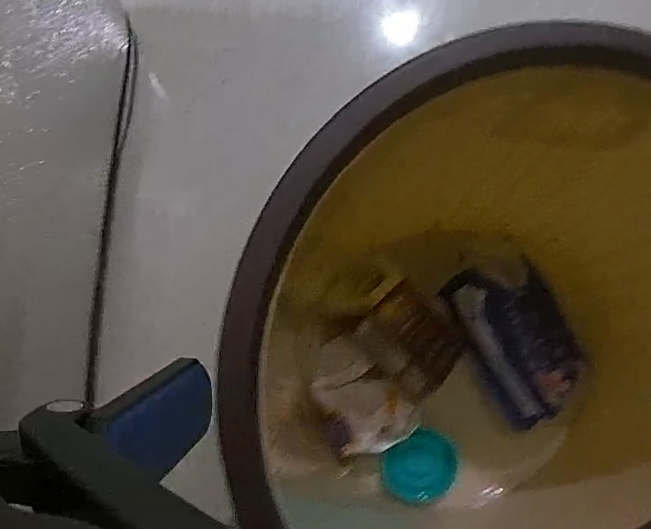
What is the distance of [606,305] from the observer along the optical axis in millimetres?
407

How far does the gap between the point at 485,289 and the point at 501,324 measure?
0.080 feet

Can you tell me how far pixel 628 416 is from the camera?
0.379 meters

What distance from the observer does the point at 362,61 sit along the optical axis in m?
0.480

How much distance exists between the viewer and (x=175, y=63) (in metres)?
0.476

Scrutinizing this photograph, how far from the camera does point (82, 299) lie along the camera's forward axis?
1.323ft

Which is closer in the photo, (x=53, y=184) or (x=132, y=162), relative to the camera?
(x=53, y=184)

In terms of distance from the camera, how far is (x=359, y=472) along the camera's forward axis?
435 mm

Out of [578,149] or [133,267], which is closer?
[578,149]

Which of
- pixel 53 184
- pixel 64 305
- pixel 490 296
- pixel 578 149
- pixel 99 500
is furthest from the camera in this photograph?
pixel 490 296

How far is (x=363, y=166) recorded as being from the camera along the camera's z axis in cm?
22.7

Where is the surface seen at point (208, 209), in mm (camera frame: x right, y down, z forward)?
(-81, -37, 463)

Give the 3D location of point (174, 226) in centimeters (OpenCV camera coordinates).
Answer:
(-10.5, -2.5, 46.1)

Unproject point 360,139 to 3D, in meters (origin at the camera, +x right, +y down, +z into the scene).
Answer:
(0.010, -0.037, 0.200)

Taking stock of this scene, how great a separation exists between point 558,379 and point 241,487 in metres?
0.287

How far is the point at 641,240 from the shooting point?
1.098 ft

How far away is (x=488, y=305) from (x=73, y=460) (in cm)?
35.2

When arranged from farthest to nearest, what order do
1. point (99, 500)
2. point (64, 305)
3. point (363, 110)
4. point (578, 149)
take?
1. point (64, 305)
2. point (578, 149)
3. point (363, 110)
4. point (99, 500)

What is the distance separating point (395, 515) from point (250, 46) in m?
0.347

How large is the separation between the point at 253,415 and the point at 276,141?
311mm

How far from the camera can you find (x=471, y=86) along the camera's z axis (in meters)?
0.216

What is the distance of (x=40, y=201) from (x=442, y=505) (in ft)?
1.050

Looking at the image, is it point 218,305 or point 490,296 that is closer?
point 490,296
